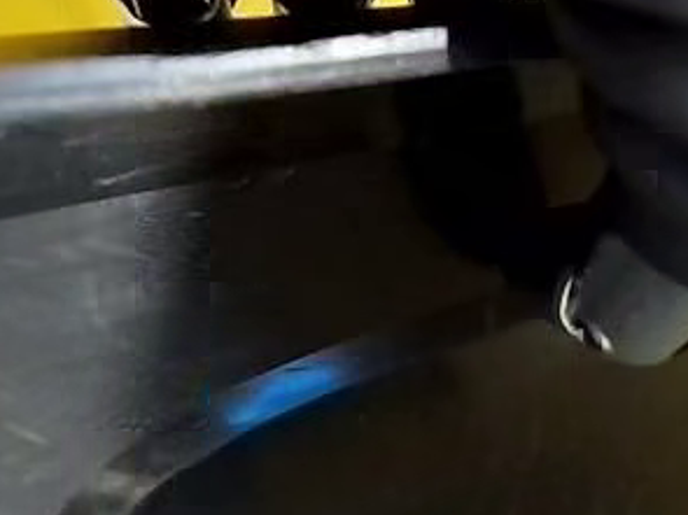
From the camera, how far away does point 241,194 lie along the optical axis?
0.350 feet

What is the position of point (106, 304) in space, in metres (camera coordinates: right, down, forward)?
(-0.034, 0.007, 0.106)

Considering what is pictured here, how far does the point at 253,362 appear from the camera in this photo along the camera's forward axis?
11.6cm

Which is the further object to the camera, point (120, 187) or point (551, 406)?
point (551, 406)

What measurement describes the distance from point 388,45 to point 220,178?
0.03m

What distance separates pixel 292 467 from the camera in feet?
0.41

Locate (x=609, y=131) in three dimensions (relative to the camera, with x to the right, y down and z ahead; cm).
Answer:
(2.9, -1.3, 7.8)

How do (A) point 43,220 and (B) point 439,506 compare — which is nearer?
(A) point 43,220

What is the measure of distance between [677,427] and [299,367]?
9.2 centimetres

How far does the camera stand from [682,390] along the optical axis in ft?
0.51

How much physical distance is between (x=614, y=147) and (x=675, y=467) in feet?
0.37

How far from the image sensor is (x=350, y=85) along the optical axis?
0.10 m

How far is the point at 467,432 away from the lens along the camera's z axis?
137 mm

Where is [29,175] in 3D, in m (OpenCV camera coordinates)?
(-0.041, -0.011, 0.098)

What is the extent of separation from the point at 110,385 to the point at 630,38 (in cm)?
8.5

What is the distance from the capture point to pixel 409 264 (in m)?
0.12

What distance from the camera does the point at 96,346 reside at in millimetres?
108

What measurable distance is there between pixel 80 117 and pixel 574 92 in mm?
76

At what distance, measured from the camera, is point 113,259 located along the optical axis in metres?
0.10

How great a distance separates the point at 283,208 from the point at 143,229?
20 millimetres
